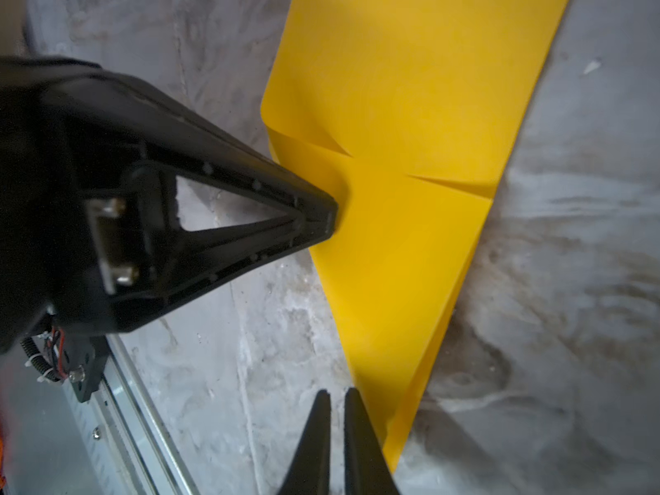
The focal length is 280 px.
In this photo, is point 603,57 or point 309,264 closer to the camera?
point 603,57

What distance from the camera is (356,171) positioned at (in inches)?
4.10

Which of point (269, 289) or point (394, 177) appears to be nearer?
point (394, 177)

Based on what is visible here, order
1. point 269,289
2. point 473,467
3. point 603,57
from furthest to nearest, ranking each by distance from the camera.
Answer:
point 269,289
point 473,467
point 603,57

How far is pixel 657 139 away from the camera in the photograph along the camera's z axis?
6.4cm

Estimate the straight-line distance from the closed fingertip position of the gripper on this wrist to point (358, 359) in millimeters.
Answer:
18

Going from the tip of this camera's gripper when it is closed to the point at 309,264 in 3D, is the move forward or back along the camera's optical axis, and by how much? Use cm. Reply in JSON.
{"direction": "forward", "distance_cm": 2.7}

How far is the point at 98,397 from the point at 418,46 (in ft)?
1.106

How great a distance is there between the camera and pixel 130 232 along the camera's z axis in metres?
0.081

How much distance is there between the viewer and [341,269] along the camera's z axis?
10.9cm

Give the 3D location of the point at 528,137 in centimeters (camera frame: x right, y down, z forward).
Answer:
(5.7, -3.0, 7.8)

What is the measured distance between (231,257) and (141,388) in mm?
185

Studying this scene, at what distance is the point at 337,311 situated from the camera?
11.1 cm

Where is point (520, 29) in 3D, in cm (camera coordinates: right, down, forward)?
(5.4, -5.8, 7.6)

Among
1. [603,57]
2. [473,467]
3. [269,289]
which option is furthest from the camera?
[269,289]

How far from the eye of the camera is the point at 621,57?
2.63 inches

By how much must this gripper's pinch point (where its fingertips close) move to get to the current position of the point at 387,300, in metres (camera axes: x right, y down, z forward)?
(0.019, -0.032, 0.004)

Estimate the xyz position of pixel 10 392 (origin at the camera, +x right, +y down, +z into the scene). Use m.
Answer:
(-0.480, 0.204, 0.433)

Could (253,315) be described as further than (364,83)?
Yes

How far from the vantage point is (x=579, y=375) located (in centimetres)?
7.5

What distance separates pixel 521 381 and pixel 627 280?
0.038 metres

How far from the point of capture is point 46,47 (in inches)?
11.13

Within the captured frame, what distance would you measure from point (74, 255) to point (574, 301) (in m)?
0.133

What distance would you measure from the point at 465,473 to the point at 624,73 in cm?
11.8

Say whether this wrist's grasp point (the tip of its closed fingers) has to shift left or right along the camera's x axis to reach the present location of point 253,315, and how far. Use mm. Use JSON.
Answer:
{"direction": "left", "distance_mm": 41}

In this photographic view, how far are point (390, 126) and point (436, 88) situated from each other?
18mm

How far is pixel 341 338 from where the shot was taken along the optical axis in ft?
0.366
